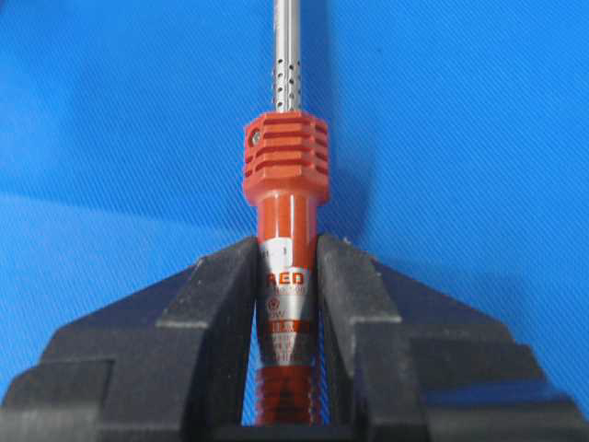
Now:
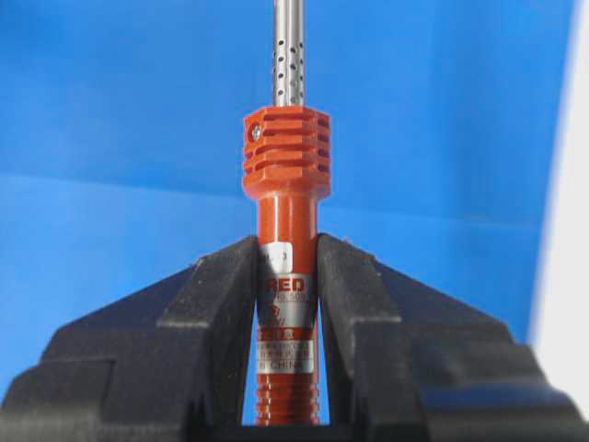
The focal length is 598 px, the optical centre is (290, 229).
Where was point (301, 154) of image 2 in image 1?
moved
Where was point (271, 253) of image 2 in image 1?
moved
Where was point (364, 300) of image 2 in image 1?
on the gripper
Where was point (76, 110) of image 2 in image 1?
[98, 107]
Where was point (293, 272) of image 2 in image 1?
moved
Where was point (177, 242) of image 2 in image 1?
hidden
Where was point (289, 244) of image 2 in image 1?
moved
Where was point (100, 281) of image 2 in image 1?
hidden
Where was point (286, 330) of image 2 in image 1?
moved
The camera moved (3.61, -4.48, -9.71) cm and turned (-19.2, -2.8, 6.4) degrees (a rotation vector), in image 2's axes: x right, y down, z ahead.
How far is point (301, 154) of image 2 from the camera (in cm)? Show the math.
In image 1: it moved, so can't triangulate
Depth by eye ≈ 15.2 cm
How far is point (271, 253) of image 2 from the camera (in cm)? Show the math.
In image 1: it moved, so can't triangulate
Depth by eye ≈ 15.5 cm
